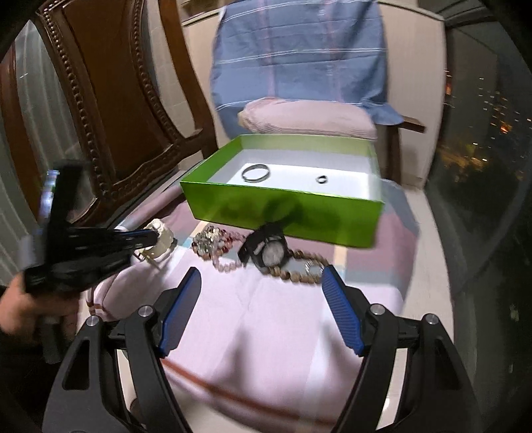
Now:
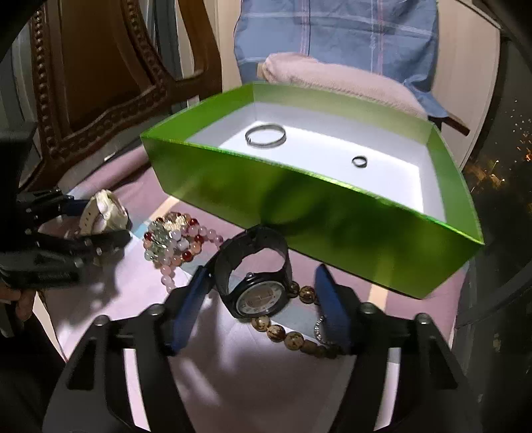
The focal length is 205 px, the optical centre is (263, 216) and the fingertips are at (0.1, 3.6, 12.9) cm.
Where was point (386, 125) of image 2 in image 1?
[338, 149]
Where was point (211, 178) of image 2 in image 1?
[229, 204]
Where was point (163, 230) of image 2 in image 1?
[205, 239]
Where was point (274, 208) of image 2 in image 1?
[271, 214]
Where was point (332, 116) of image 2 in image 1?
[299, 151]
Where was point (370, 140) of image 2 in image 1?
[328, 163]
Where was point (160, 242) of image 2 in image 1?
[206, 245]
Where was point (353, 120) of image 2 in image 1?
[313, 152]
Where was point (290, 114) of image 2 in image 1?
[269, 155]
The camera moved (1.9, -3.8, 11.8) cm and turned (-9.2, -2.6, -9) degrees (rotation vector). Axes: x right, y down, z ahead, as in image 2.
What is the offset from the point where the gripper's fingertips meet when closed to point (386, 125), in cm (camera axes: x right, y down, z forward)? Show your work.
In image 1: (338, 149)
Lens distortion: too large to triangulate
Depth: about 21.3 cm
Right of the camera: about 16.2 cm
Down from the camera: about -12.0 cm
Offset = (right, down, depth) - fingertips = (16.2, -12.0, 21.3) - (0.1, 3.6, 12.9) = (16.1, -15.6, 8.4) cm
Is that point where the fingertips would close? no
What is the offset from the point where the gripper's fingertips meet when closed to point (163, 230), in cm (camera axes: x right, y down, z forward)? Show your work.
In image 1: (205, 239)
Lens distortion: too large to triangulate
Depth: about 16.0 cm
Right of the camera: about -8.5 cm
Down from the camera: about 1.2 cm
Offset = (right, down, depth) - fingertips = (-8.5, 1.2, 16.0) - (0.1, 3.6, 12.9) = (-8.6, -2.4, 3.1) cm
Is that point where the fingertips would close? no
